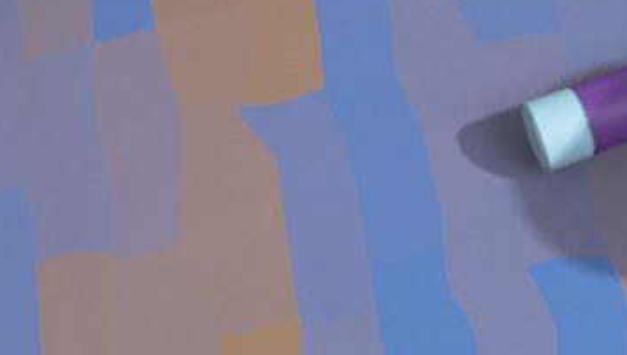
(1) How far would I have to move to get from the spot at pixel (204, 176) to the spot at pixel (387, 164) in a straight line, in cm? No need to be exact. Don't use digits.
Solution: five centimetres
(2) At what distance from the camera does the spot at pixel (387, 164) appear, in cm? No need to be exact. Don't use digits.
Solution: forty-eight centimetres
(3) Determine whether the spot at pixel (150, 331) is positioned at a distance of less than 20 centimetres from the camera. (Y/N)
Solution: N
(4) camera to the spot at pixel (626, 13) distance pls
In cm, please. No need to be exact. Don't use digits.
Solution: forty-nine centimetres
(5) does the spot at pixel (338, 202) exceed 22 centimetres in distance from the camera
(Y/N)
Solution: Y
